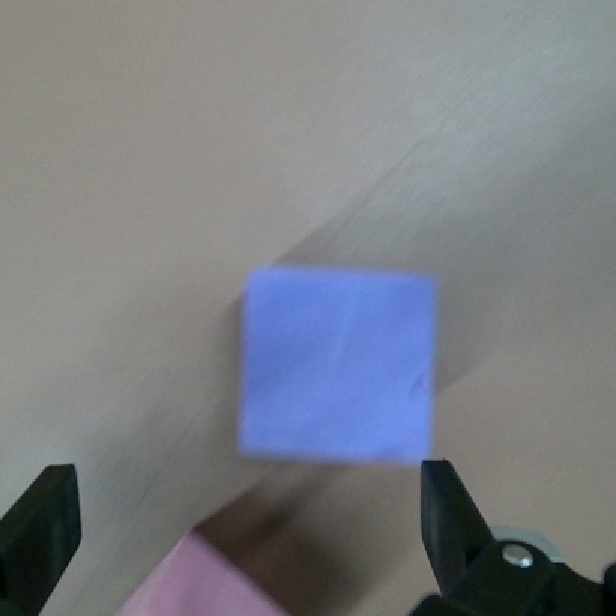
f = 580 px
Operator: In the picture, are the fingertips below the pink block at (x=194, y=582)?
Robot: No
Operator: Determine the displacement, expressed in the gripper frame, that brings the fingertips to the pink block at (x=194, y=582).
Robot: 1.0 inches left, 2.9 inches down, 2.2 inches forward
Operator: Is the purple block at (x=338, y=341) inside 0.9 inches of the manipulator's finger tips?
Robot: No
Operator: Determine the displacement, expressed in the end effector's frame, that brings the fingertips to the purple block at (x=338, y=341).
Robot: 1.0 inches right, 1.2 inches up, 0.9 inches forward
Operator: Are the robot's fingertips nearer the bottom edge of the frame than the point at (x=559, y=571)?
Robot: No
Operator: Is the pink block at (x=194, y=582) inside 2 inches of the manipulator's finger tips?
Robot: No
